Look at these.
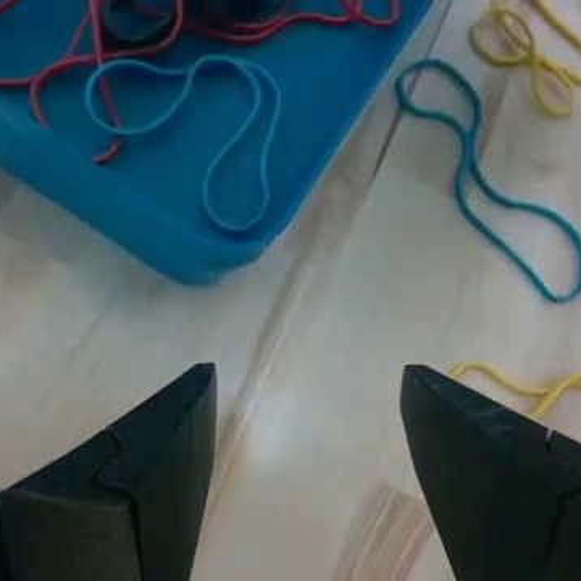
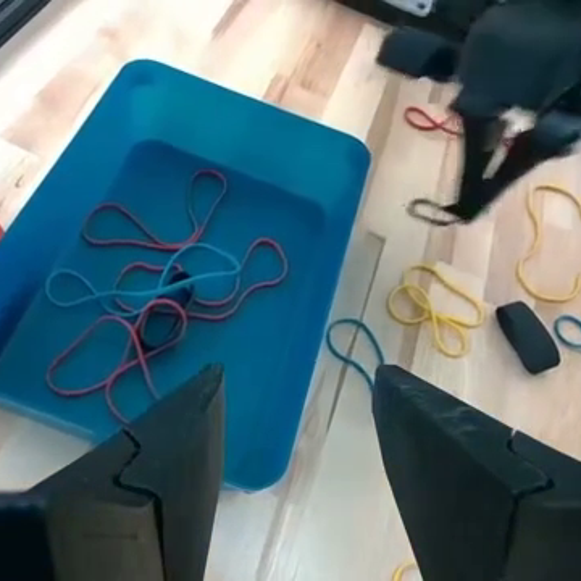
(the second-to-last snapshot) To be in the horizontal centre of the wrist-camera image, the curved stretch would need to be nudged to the left.
